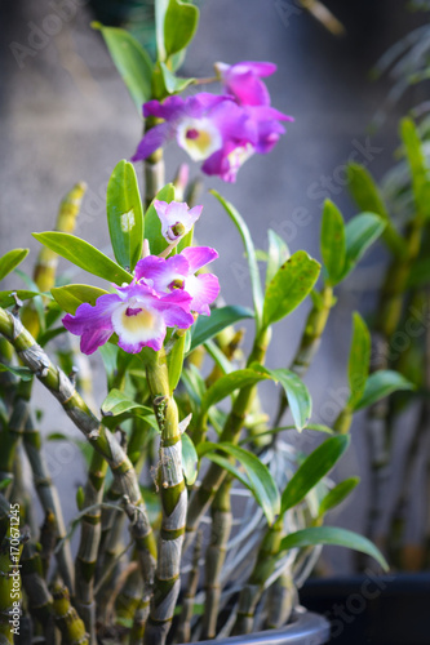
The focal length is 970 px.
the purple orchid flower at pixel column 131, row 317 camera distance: 17 inches.
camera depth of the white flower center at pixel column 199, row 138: 21 inches.
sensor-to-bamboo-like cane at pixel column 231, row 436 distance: 21 inches.
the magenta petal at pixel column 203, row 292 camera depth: 18 inches.
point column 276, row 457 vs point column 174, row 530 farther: Point column 276, row 457.
